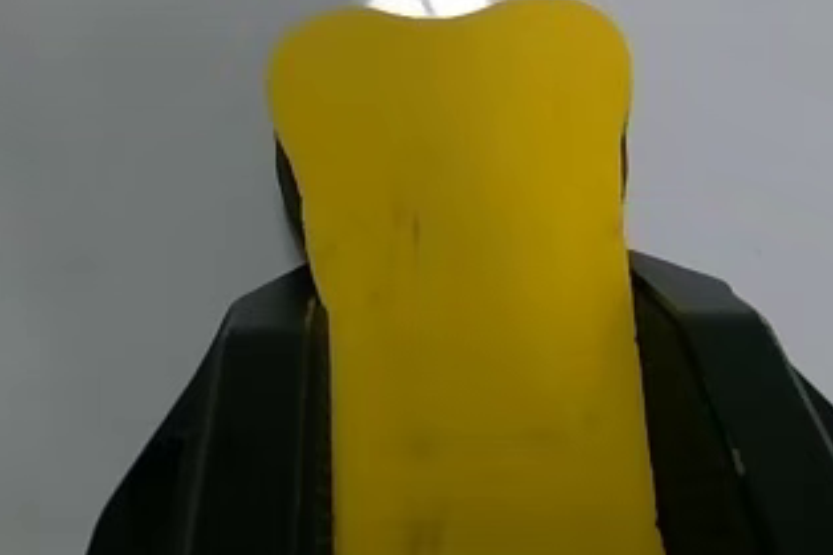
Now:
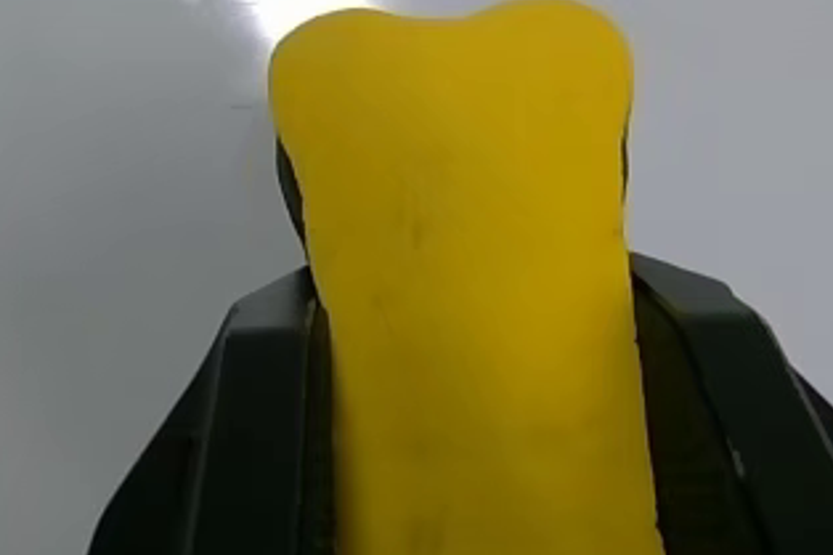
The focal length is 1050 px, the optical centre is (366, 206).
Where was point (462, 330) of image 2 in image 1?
moved
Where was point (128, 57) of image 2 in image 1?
hidden
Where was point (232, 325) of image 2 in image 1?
on the gripper
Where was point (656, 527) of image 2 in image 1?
on the gripper
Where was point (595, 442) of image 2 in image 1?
moved
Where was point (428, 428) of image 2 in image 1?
moved
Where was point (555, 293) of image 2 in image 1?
moved
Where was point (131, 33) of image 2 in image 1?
hidden
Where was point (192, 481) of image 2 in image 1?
on the gripper
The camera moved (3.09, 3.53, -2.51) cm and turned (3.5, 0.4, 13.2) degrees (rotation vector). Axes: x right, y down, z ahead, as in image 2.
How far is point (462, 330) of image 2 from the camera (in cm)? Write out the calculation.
Match in image 1: it moved, so can't triangulate
Depth ≈ 8.3 cm
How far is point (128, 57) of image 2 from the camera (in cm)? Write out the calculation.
Match in image 1: hidden, so can't triangulate
Depth ≈ 14.3 cm
